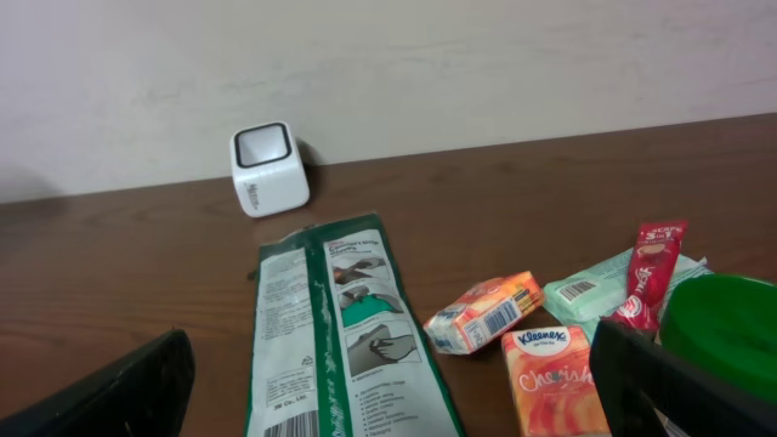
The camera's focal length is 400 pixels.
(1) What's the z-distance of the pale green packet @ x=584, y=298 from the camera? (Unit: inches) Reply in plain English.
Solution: Looking through the camera, the pale green packet @ x=584, y=298 is about 11.4 inches away.
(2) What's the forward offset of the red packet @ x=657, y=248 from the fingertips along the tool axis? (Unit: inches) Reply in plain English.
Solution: The forward distance from the fingertips along the tool axis to the red packet @ x=657, y=248 is 7.5 inches.
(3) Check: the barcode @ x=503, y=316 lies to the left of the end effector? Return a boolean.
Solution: false
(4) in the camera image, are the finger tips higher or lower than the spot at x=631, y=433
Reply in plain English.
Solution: The finger tips are higher in the camera image.
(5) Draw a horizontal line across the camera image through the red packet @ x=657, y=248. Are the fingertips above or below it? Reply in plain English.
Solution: In the camera image, the fingertips are below the red packet @ x=657, y=248.
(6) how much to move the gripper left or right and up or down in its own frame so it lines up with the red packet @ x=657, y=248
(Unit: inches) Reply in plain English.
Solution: The in-plane displacement from the gripper axis to the red packet @ x=657, y=248 amounts to 8.1 inches right and 2.9 inches down.
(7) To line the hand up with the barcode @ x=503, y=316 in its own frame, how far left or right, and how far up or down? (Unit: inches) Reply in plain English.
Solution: To center the barcode @ x=503, y=316 on the tool axis, the gripper moves 3.1 inches right and 3.8 inches down.
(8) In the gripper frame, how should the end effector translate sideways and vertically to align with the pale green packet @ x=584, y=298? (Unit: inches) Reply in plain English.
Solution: In the gripper's own frame, pointing the fingers straight at the pale green packet @ x=584, y=298 calls for a shift of 5.7 inches right and 4.1 inches down.
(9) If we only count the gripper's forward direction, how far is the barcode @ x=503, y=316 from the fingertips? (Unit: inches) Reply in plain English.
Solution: The approach depth from the fingertips to the barcode @ x=503, y=316 is about 5.5 inches.
